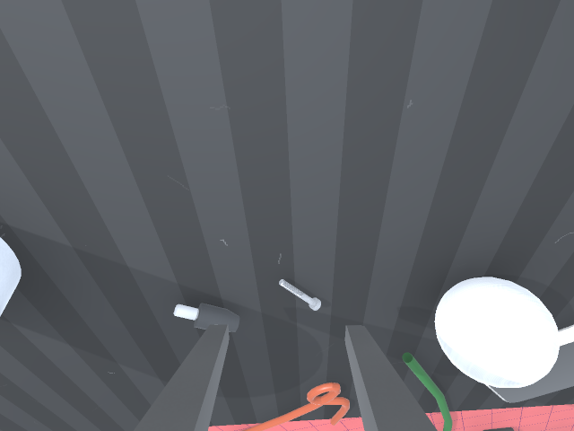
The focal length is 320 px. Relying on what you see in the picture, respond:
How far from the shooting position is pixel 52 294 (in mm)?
148

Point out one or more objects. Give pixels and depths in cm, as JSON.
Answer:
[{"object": "plug", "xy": [208, 316], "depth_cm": 14.9}, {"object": "ball", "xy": [497, 332], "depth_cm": 12.0}, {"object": "bolt", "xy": [312, 301], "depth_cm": 15.3}]

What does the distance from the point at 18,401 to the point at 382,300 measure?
0.838 feet

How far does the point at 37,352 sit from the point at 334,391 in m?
0.184

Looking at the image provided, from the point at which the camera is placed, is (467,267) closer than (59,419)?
Yes

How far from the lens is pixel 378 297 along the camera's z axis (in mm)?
160

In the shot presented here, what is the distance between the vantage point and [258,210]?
12.2 cm

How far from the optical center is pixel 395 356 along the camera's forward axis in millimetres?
199

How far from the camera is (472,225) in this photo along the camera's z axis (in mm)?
131

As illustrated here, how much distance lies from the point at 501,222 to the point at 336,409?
0.196 meters

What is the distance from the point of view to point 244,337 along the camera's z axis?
0.178 meters

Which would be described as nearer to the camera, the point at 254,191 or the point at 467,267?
the point at 254,191

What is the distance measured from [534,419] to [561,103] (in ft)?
1.055

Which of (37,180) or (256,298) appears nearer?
(37,180)

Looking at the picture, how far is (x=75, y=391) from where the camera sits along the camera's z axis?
212 mm

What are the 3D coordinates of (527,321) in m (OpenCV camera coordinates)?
(0.091, 0.040, 0.119)

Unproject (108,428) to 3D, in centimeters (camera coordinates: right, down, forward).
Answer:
(-14.4, 17.2, 25.5)

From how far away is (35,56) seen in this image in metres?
0.086
